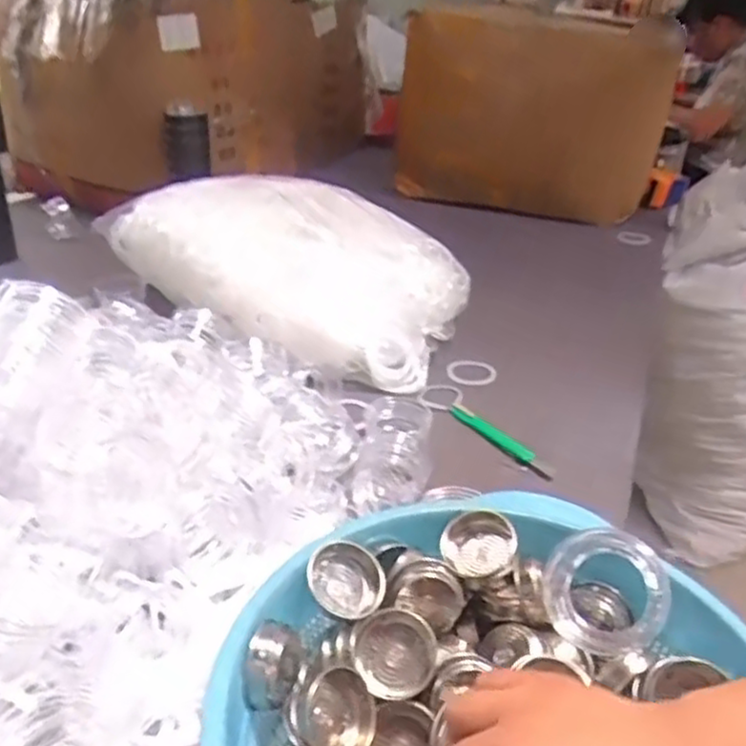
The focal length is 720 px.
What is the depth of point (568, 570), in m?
0.41
